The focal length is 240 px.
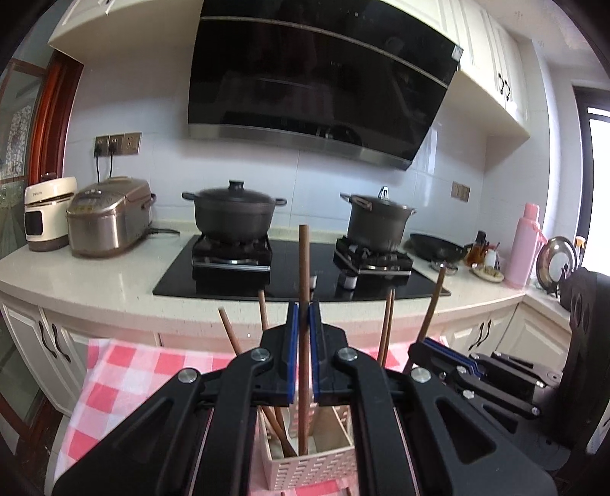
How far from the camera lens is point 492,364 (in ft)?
0.383

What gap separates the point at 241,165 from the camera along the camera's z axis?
33.90 inches

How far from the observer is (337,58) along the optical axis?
559 millimetres

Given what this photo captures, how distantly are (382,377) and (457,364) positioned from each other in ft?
0.332

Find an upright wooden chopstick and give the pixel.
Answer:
(303,290)

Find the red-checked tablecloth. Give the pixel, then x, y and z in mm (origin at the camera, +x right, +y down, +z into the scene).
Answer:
(126, 374), at (-329, 227, 297)

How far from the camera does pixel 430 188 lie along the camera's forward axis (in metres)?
1.094

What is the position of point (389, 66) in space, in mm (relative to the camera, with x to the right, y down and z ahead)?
(291, -627, 579)

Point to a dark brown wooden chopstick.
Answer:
(304, 267)

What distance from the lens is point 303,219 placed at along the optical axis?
993 millimetres

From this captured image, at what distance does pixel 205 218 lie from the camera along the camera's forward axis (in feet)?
1.854

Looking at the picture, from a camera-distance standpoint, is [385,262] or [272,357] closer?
[272,357]

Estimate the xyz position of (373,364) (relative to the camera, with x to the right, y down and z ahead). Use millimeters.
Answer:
(24, 40, 74)

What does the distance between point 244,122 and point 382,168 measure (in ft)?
2.120

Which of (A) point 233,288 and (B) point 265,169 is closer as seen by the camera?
(A) point 233,288

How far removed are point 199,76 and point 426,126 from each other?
33.56 inches

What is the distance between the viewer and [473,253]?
0.953 m

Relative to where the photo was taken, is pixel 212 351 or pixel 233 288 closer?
pixel 212 351

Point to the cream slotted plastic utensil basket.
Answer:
(309,469)

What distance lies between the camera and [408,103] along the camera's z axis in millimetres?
687

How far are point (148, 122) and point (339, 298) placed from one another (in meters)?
0.970
